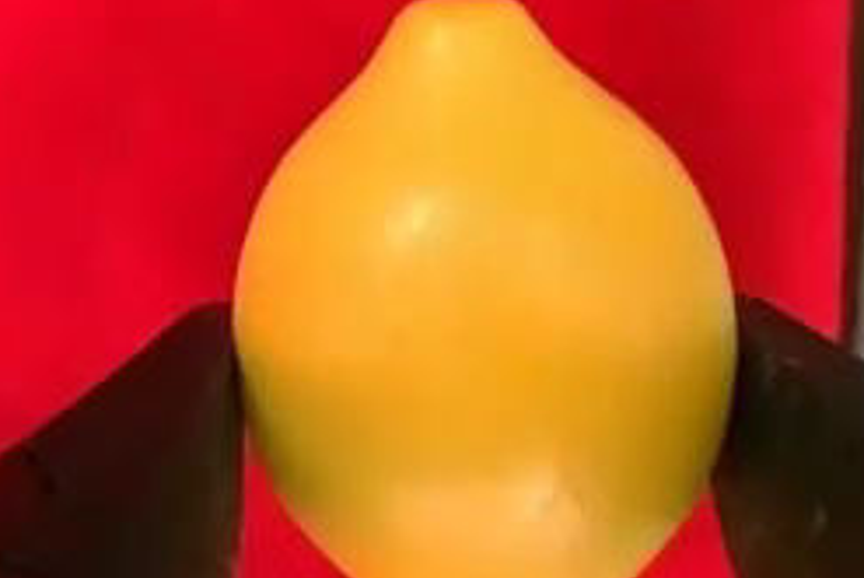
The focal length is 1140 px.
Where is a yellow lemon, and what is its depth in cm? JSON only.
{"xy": [480, 278], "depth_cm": 8.3}
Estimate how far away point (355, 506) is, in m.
0.088
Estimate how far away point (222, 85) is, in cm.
11.2
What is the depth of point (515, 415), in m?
0.083
